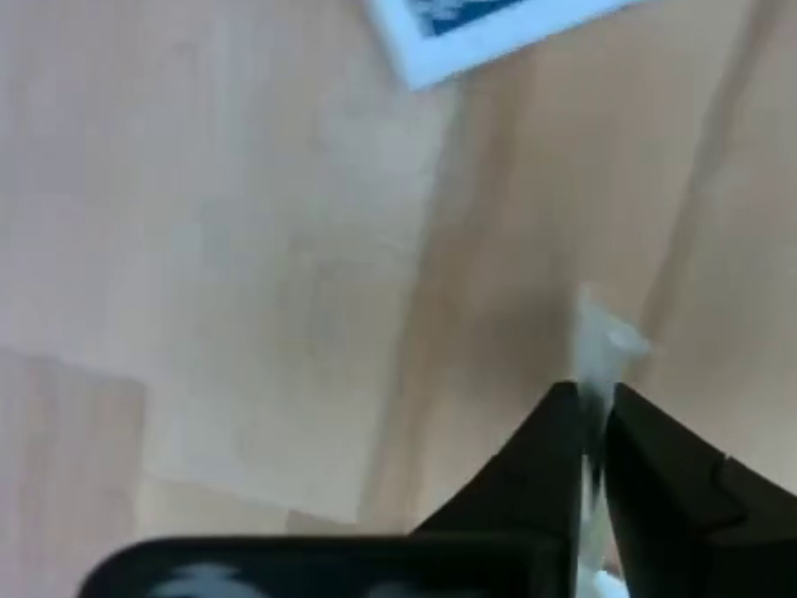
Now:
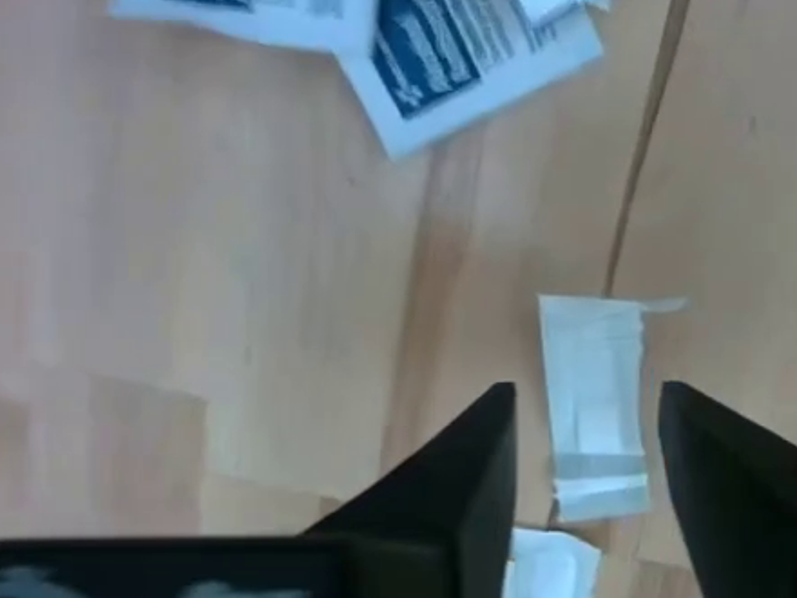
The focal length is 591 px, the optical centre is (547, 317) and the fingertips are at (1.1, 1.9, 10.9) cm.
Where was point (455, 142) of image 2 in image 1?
[492, 73]
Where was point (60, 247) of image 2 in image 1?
out of view
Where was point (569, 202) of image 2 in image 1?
[629, 164]
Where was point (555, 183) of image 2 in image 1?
[613, 139]
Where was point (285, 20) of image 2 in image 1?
out of view
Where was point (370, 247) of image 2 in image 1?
[371, 203]
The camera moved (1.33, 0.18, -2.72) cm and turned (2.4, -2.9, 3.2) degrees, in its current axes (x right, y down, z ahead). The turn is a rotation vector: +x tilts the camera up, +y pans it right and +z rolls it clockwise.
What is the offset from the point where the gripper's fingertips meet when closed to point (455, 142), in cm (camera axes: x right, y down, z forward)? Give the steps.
Match in image 1: (492, 73)
Lens distortion: small
Corrected for the turn = (492, 73) rotated by (-2.4, 2.9, -3.2) degrees = (510, 105)
Disparity in x = 510 − 455 = 55 px
Pixels from centre = 510 − 547 = -37 px
Depth = (focal length × move right − pixels from centre × move ahead) ÷ disparity = (591 × 1.33 − (-37) × (-2.72)) ÷ 55 = (786.03 − 100.64) ÷ 55 = 685.39 ÷ 55 = 12.5 cm
Right of the camera = (x − centre x) × depth ÷ focal length = (455 − 547) × 12.5 ÷ 591 = -1.9 cm
Down from the camera = (y − centre y) × depth ÷ focal length = (142 − 317) × 12.5 ÷ 591 = -3.7 cm
Offset = (right, down, depth) − fingertips = (-1.9, -3.7, 12.5) − (1.1, 1.9, 10.9) = (-3.0, -5.6, 1.6) cm
If I closed now, would that point be between the fingertips? no
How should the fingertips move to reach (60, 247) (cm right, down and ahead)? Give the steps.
Match in image 1: out of view, so can't triangulate
Depth ≈ 13.3 cm
Right of the camera = (x − centre x) × depth ÷ focal length = (60 − 547) × 13.3 ÷ 591 = -11.0 cm
Down from the camera = (y − centre y) × depth ÷ focal length = (247 − 317) × 13.3 ÷ 591 = -1.6 cm
Offset = (right, down, depth) − fingertips = (-11.0, -1.6, 13.3) − (1.1, 1.9, 10.9) = (-12.1, -3.5, 2.4) cm
If I closed now, would that point be between the fingertips? no
